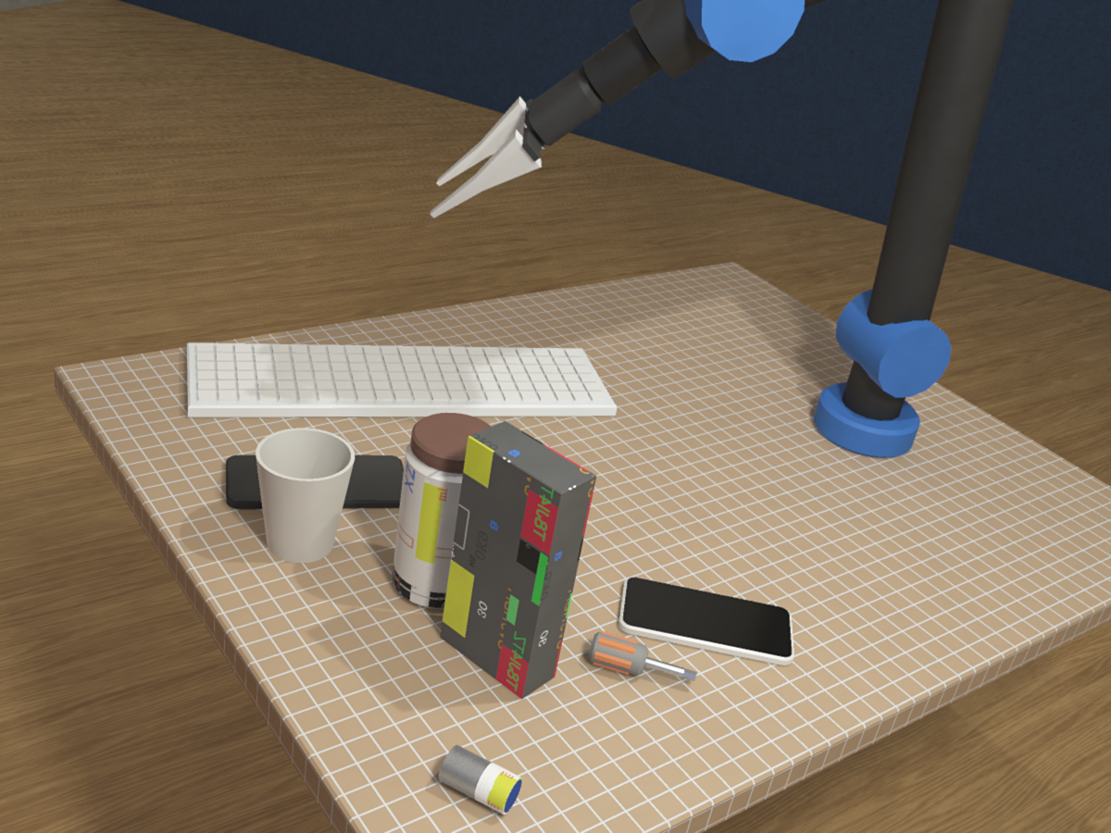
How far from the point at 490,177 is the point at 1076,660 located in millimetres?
1567

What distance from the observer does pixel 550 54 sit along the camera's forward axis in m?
4.156

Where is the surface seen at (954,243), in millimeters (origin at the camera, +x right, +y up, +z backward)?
(1281, 554, -3837)

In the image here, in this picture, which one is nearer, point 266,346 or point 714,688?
point 714,688

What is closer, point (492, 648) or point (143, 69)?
point (492, 648)

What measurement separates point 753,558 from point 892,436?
10.82 inches

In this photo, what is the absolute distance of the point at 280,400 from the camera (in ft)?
3.832

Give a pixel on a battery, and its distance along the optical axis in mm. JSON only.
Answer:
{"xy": [480, 779], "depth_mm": 785}

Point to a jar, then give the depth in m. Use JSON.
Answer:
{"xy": [430, 505], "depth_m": 0.904}

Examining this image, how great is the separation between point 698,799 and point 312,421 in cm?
54.7

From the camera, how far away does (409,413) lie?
3.947ft

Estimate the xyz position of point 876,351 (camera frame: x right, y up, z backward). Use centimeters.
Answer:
(33.0, 6.7, -123.0)

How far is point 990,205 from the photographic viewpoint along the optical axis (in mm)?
3745

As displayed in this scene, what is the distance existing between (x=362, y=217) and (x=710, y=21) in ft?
8.160

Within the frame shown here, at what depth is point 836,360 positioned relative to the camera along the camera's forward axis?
4.860ft

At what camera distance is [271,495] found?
94.6cm

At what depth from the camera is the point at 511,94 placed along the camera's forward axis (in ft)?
14.042

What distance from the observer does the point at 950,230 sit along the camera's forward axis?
3.875 feet

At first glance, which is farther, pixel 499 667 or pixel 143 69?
pixel 143 69
